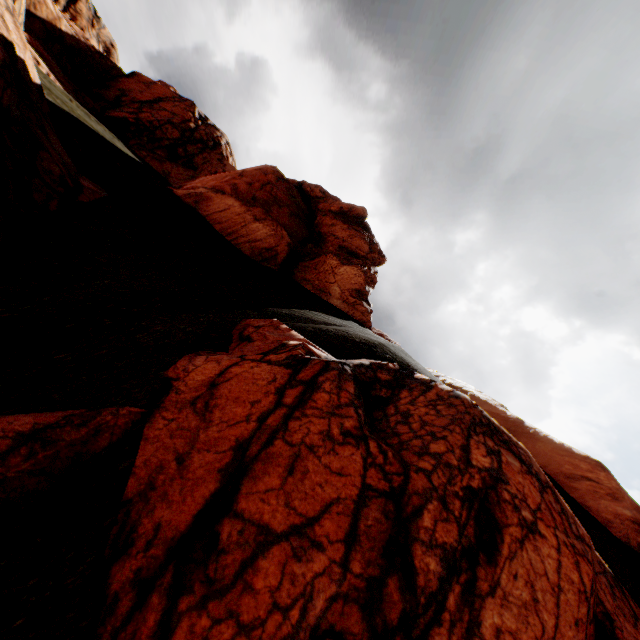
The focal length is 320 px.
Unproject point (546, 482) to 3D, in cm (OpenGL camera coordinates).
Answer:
(288, -206, -407)

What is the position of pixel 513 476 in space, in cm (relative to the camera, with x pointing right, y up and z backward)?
(227, -184, -376)

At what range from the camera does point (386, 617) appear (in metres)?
2.64

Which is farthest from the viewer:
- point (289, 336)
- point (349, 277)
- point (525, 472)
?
point (349, 277)

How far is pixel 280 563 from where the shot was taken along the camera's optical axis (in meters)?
2.77

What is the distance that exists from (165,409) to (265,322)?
269 cm

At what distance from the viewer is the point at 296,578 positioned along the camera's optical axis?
2.66m

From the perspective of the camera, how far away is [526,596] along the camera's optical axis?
3.11 metres

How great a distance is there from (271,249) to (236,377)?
41.8 feet

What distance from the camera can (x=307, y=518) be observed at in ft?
9.90

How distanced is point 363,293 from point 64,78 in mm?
26322

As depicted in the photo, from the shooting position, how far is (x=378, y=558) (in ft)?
9.52

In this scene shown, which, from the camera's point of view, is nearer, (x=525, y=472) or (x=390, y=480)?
(x=390, y=480)

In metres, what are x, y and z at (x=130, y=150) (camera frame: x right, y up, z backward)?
(-13.15, 11.76, -22.20)

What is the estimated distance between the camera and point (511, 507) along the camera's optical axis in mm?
3490

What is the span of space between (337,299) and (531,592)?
12909 mm

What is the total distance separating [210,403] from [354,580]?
2729mm

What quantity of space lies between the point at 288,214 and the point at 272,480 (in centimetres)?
1702

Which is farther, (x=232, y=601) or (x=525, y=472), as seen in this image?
(x=525, y=472)

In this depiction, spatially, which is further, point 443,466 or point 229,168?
point 229,168

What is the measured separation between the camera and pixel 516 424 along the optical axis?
789 cm

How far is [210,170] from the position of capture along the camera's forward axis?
31.6 m

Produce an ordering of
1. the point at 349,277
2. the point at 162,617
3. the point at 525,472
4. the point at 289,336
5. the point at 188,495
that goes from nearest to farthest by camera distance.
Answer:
the point at 162,617
the point at 188,495
the point at 525,472
the point at 289,336
the point at 349,277
